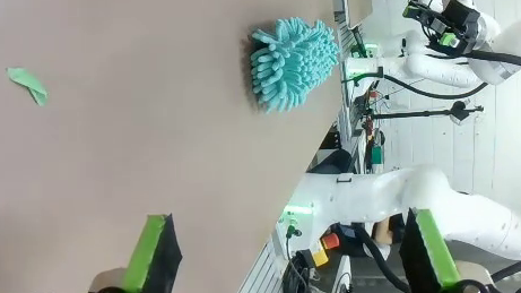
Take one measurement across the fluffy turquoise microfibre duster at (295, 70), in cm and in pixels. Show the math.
True span ~ 10.7 cm
Edges: (290, 18), (299, 104)
Span in pixels = sqrt((299 - 290)**2 + (104 - 18)**2) = 86 px
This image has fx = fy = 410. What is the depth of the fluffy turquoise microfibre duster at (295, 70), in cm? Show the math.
Distance from the camera = focal length * true span / span in pixels = 410 * 10.7 / 86 = 51.0 cm
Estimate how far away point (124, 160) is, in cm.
26.0
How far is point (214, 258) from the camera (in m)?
0.365
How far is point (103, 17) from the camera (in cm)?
24.2
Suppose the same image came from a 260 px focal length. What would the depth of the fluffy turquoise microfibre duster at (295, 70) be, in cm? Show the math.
Distance from the camera = focal length * true span / span in pixels = 260 * 10.7 / 86 = 32.3 cm
